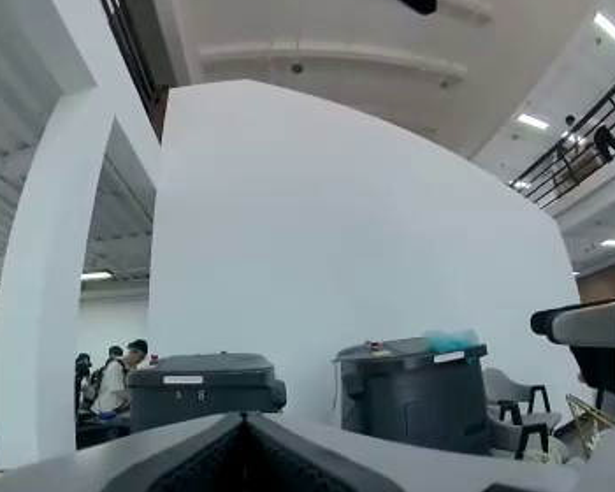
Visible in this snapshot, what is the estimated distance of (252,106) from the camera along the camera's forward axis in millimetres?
2409

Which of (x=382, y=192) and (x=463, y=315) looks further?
(x=382, y=192)

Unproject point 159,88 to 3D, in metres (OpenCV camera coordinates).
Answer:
(-1.520, -1.804, 2.452)

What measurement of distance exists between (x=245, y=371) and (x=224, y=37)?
5.558 m

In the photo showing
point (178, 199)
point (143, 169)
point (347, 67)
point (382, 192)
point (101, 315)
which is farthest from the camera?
point (347, 67)

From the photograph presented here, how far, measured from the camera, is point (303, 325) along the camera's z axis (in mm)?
1662

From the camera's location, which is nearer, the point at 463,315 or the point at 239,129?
the point at 463,315

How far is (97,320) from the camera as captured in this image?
3.392m

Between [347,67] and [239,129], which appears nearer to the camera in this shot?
[239,129]

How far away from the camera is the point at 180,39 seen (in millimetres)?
2920

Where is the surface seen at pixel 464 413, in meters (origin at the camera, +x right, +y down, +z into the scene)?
(0.624, 0.595, 0.852)

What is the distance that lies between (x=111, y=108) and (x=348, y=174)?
176.2 cm

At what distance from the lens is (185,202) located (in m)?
1.859

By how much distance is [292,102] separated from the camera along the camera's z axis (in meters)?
2.519

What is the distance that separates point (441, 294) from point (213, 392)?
1814mm

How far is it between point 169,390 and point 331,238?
1.496 m

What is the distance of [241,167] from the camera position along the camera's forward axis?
207.1 cm

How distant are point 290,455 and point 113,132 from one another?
1.815 meters

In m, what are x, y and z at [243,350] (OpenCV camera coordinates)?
(-0.381, 0.647, 1.519)

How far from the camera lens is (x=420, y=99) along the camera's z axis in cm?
587.9

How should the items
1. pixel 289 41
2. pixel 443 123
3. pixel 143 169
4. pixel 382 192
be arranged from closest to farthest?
pixel 143 169
pixel 382 192
pixel 289 41
pixel 443 123

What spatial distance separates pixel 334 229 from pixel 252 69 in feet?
14.824

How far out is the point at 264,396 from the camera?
31.49 inches
